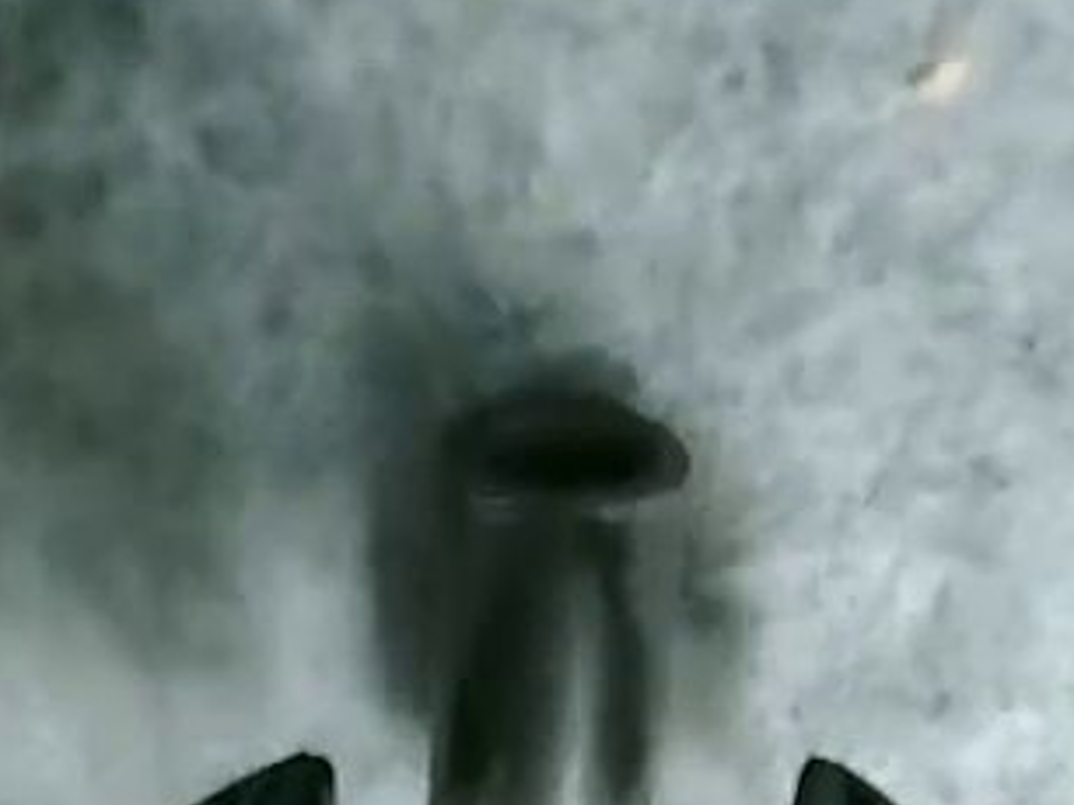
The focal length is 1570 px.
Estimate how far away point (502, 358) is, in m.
0.117
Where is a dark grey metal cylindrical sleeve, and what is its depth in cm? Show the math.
Pixel: (564, 477)
Endpoints: (450, 644), (670, 654)
Size in pixels = sqrt((670 - 450)**2 + (654 - 644)**2) = 220 px
Real size ~ 1.5 cm
Distance = focal length * real size / size in pixels = 1570 * 1.5 / 220 = 10.7 cm
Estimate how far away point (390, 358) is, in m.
0.117
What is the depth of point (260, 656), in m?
0.129
